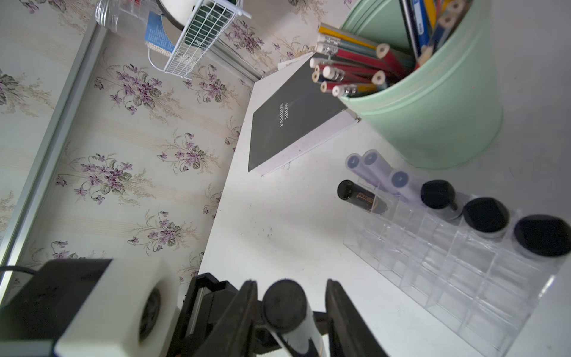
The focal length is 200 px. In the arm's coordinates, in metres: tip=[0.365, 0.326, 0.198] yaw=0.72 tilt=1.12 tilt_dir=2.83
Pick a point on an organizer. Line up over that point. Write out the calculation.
Organizer: at (470, 278)
Spot straight below the gripper: (417, 283)
Offset right in the picture: about 0.046 m
Offset up in the picture: about 0.004 m
Picture right, in the arm's axes = (cos(yaw), sin(yaw)) = (cos(0.72), sin(0.72)) = (0.752, 0.659)
Picture up, in the arm's axes = (-sin(yaw), cos(yaw)) = (-0.659, 0.752)
Move = offset right * picture right + offset up * picture up = 0.046 * (0.752, 0.659) + 0.004 * (-0.659, 0.752) = (0.032, 0.033) m
Goal = tip + move = (0.365, 0.326) + (0.032, 0.033) = (0.397, 0.359) m
Distance to move = sqrt(0.032^2 + 0.033^2) = 0.046 m
Lined up before moving (within 0.02 m)? 0.046 >= 0.02, so no
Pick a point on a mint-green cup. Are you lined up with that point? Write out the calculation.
Mint-green cup: at (437, 114)
Spot straight below the gripper: (417, 283)
Offset right in the picture: about 0.069 m
Offset up in the picture: about 0.107 m
Picture right, in the arm's axes = (cos(yaw), sin(yaw)) = (cos(0.72), sin(0.72)) = (0.752, 0.659)
Picture up, in the arm's axes = (-sin(yaw), cos(yaw)) = (-0.659, 0.752)
Move = offset right * picture right + offset up * picture up = 0.069 * (0.752, 0.659) + 0.107 * (-0.659, 0.752) = (-0.019, 0.126) m
Goal = tip + move = (0.365, 0.326) + (-0.019, 0.126) = (0.346, 0.452) m
Distance to move = sqrt((-0.019)^2 + 0.126^2) = 0.127 m
Lined up (within 0.02 m)? 0.127 >= 0.02, so no
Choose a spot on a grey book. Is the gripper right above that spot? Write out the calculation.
Grey book: at (302, 115)
Spot straight below the gripper: (417, 283)
Offset right in the picture: about -0.120 m
Offset up in the picture: about 0.258 m
Picture right, in the arm's axes = (cos(yaw), sin(yaw)) = (cos(0.72), sin(0.72)) = (0.752, 0.659)
Picture up, in the arm's axes = (-sin(yaw), cos(yaw)) = (-0.659, 0.752)
Move = offset right * picture right + offset up * picture up = -0.120 * (0.752, 0.659) + 0.258 * (-0.659, 0.752) = (-0.260, 0.115) m
Goal = tip + move = (0.365, 0.326) + (-0.260, 0.115) = (0.105, 0.441) m
Distance to move = sqrt((-0.260)^2 + 0.115^2) = 0.284 m
Lined up (within 0.02 m)? 0.284 >= 0.02, so no
